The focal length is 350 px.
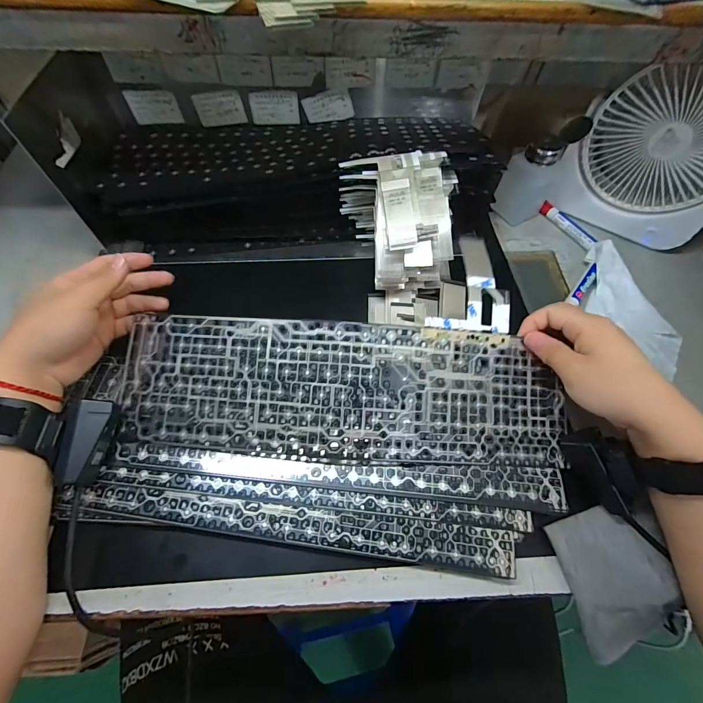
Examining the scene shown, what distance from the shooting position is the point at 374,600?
0.922 ft

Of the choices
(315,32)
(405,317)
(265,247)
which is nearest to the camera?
(315,32)

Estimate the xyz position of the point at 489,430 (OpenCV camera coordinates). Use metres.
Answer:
(0.129, 0.073, 0.327)

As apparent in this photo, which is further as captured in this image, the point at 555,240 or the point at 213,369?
the point at 555,240

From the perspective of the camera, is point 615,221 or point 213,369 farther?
point 615,221

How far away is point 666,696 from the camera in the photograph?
84.0 centimetres

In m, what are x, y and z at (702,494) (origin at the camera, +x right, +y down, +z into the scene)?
(0.252, 0.103, 0.252)

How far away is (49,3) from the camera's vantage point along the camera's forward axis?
0.24m

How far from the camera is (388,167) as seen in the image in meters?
0.36

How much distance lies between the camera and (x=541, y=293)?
17.56 inches

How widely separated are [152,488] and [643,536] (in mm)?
430

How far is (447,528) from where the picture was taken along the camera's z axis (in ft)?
0.98

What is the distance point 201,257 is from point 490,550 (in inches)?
17.96

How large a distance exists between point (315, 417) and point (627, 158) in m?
0.49

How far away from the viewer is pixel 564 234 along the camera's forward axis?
496 mm

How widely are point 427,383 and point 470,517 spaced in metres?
0.12

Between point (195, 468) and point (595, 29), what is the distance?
0.48 meters

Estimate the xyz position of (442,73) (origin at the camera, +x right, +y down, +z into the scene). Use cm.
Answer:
(11.2, -34.2, 43.2)

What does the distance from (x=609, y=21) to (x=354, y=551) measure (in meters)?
0.45

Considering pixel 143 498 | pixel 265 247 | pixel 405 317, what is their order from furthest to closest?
1. pixel 265 247
2. pixel 405 317
3. pixel 143 498

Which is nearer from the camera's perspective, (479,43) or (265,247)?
(479,43)

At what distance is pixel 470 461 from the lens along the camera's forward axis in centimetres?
32.0

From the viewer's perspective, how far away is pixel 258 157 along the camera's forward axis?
42.0 centimetres
